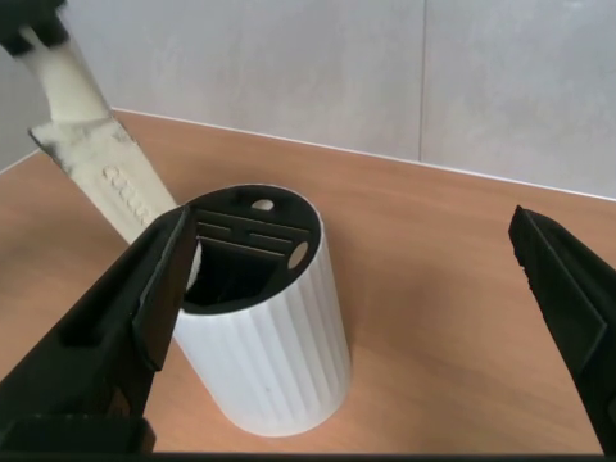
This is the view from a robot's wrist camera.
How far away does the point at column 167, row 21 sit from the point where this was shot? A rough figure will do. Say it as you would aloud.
Seven hundred eighty-eight millimetres

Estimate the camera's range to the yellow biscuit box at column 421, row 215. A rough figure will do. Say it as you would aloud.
Not in the image

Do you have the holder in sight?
Yes

